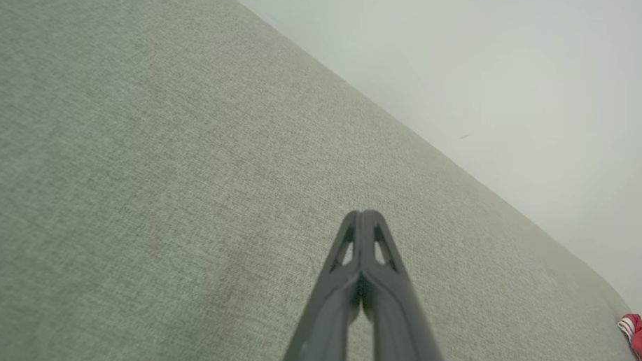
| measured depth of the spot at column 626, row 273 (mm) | 735 |
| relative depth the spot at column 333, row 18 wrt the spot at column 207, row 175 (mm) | 336 |
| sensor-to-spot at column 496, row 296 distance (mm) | 251 |
